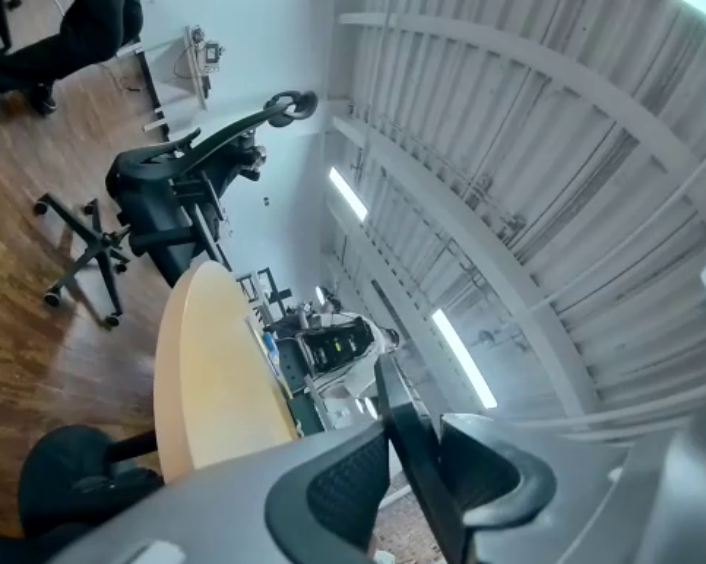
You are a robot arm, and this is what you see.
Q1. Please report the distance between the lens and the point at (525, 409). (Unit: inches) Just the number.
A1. 81.5

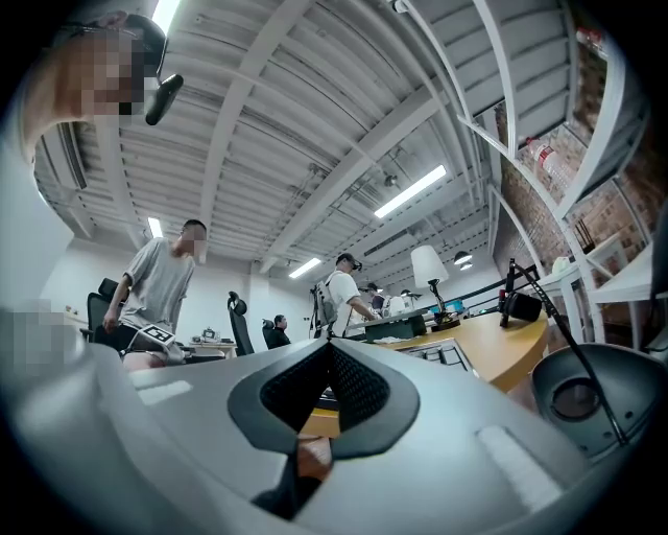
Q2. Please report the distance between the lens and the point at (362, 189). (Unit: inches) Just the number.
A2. 102.6

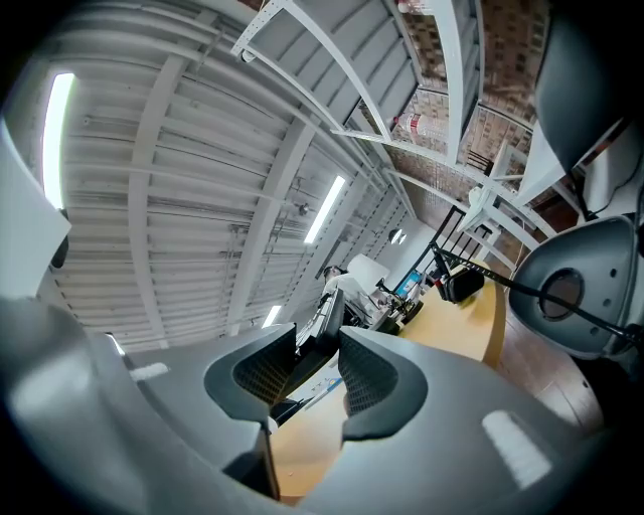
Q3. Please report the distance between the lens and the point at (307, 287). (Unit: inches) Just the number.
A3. 171.6

